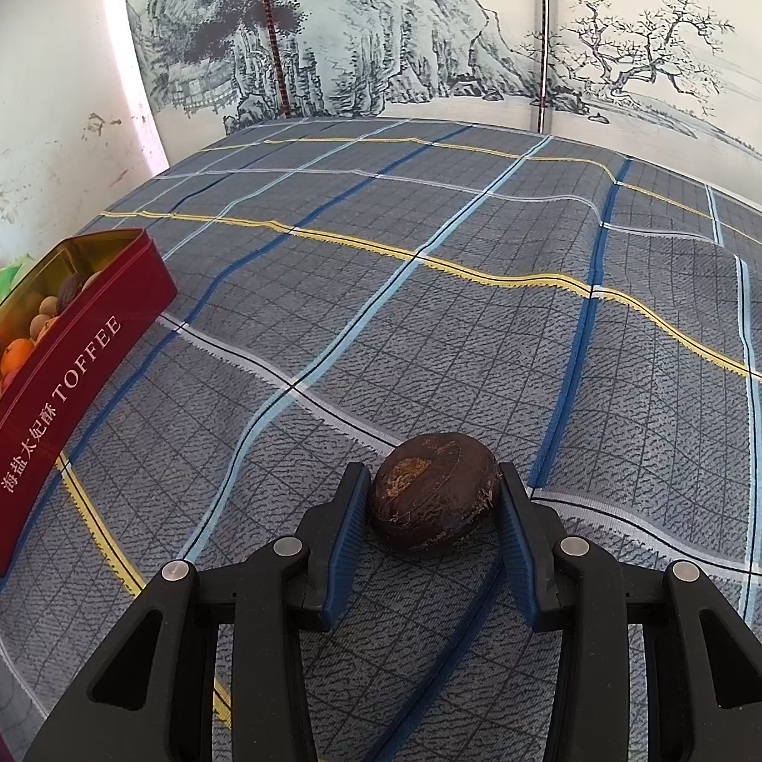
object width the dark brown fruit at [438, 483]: 4.0 cm.
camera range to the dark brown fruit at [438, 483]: 10.1 cm.
